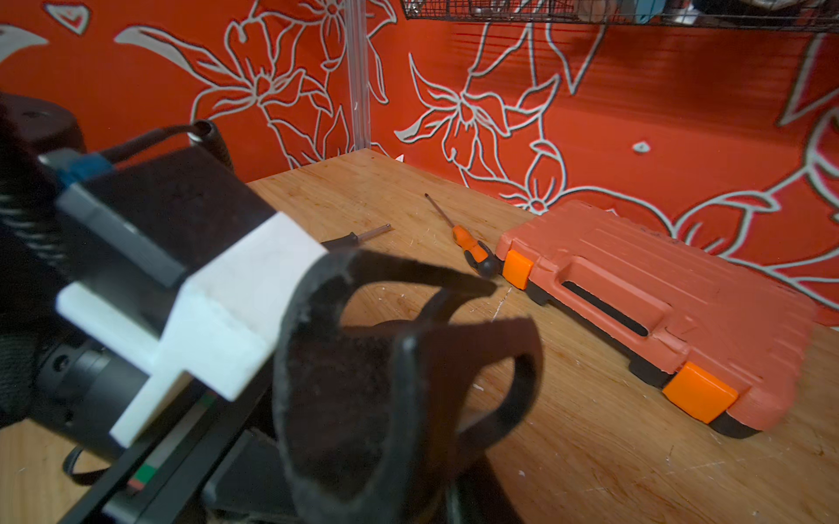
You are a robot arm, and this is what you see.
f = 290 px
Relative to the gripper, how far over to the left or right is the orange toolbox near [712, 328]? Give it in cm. 27.1cm right
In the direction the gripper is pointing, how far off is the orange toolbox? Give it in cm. 14.9cm
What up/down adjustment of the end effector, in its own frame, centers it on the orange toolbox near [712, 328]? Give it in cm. 8.5cm down
